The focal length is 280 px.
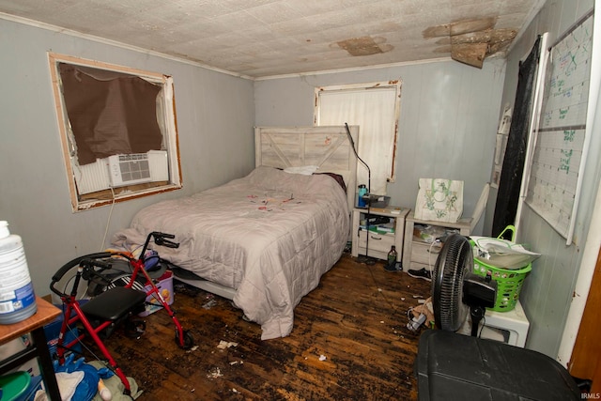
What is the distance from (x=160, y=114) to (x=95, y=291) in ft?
6.30

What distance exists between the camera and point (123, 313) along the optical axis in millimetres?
1573

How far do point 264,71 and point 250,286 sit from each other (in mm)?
3057

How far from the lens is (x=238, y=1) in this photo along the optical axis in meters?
1.81

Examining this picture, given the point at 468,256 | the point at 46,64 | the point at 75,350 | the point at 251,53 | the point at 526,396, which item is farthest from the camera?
the point at 251,53

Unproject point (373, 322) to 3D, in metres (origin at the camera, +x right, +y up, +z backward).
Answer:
(0.59, -0.98, -2.28)

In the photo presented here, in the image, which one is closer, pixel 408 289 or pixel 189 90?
pixel 408 289

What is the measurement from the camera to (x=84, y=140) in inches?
97.9

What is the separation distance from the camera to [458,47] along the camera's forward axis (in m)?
2.66

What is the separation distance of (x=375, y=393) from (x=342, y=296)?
103 centimetres

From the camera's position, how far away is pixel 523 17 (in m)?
2.03

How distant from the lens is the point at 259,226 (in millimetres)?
2354

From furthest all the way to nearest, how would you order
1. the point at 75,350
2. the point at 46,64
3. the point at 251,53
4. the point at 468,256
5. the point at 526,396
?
the point at 251,53 > the point at 46,64 > the point at 75,350 > the point at 468,256 > the point at 526,396

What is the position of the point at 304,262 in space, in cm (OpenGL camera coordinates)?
(4, -55, -250)

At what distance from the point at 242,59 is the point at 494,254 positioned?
3091mm

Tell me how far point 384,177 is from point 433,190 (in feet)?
2.38

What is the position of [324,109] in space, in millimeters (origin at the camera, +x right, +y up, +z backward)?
(334, 1272, -3961)

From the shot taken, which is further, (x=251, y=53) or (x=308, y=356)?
(x=251, y=53)

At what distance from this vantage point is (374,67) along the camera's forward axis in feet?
11.5

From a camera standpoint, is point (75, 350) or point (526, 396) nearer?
point (526, 396)

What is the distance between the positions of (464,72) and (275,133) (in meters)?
2.44

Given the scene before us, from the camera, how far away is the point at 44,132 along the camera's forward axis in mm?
2236

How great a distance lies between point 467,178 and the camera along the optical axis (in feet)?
10.8
